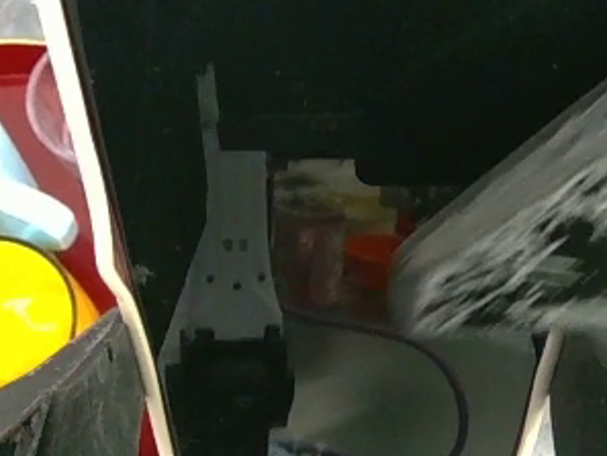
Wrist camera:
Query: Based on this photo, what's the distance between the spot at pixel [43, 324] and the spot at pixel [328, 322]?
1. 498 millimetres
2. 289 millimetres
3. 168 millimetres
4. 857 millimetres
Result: 2.
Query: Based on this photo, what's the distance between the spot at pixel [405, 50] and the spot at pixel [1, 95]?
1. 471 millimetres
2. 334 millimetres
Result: 1.
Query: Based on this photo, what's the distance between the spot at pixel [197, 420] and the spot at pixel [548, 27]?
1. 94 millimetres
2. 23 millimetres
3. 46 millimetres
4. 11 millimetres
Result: 1.
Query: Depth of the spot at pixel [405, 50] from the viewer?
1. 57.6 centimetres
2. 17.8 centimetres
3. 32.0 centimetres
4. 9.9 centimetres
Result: 4.
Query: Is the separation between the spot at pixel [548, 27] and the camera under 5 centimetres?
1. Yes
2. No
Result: 2.
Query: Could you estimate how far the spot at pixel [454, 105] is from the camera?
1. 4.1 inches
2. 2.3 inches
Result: 1.
